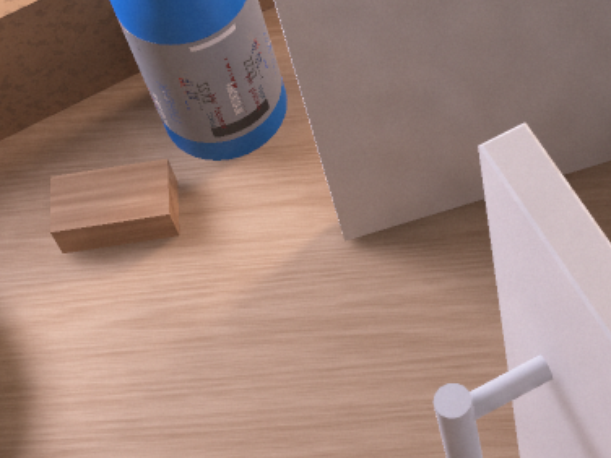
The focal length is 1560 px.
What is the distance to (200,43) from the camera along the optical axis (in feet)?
2.173

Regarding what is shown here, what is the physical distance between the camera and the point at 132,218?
2.311ft

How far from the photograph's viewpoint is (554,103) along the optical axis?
0.649 meters

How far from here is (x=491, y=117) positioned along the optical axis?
647 mm

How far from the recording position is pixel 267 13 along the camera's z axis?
777 mm

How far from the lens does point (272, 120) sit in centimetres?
73.1

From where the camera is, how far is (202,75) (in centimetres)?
68.0

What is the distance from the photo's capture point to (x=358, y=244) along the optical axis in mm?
700

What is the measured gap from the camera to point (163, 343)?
691 mm
